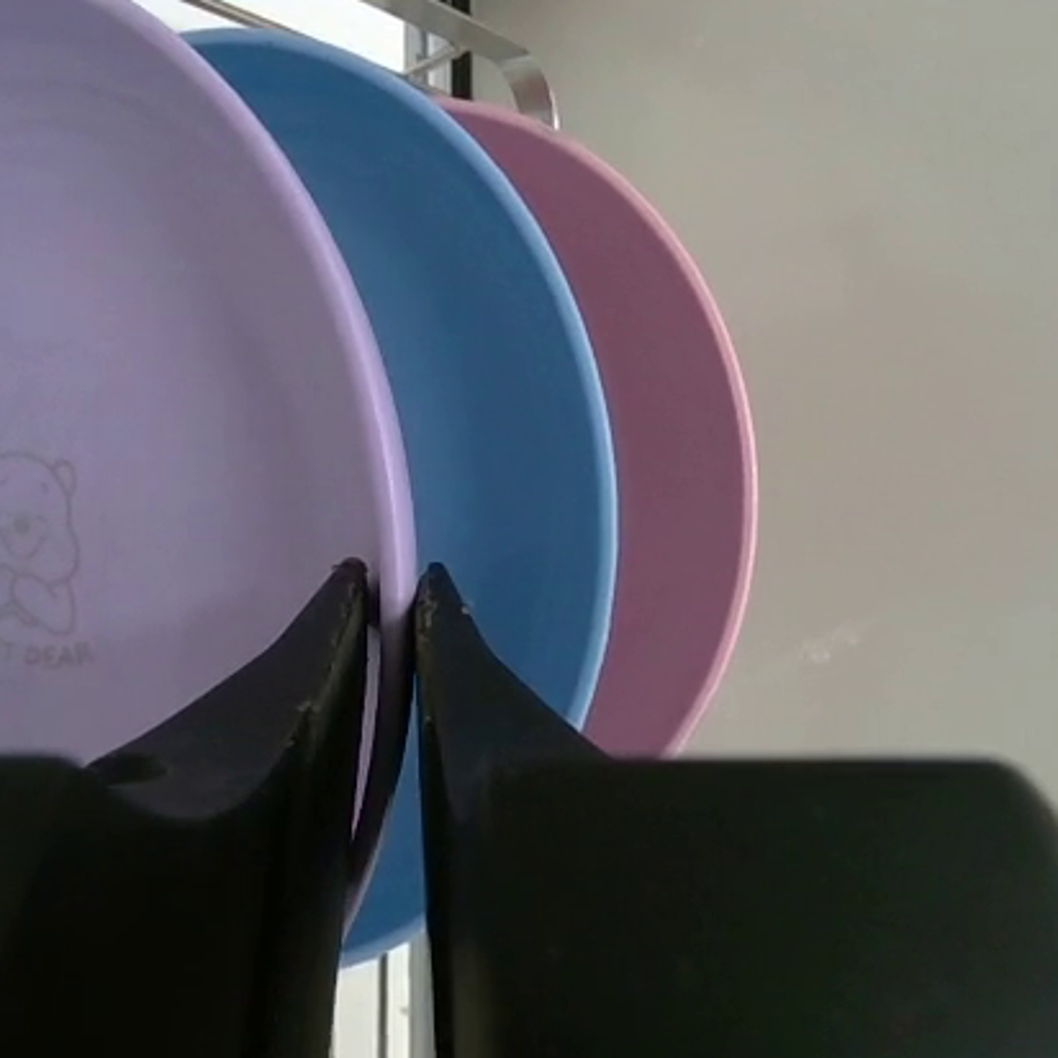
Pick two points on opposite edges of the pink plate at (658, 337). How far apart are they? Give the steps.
Physical size ≈ 12.8 cm
Edges: (572, 142), (699, 714)
Size in the image = √((699 − 572)² + (714 − 142)²) = 586 px
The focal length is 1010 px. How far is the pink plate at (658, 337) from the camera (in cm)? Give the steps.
Depth = focal length × physical size / size in the image = 1010 × 12.8 / 586 = 22.1 cm
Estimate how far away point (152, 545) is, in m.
0.17
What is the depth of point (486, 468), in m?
0.19
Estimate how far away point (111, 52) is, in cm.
14.6
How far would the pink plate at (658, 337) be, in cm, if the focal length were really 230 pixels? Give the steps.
Depth = focal length × physical size / size in the image = 230 × 12.8 / 586 = 5.0 cm
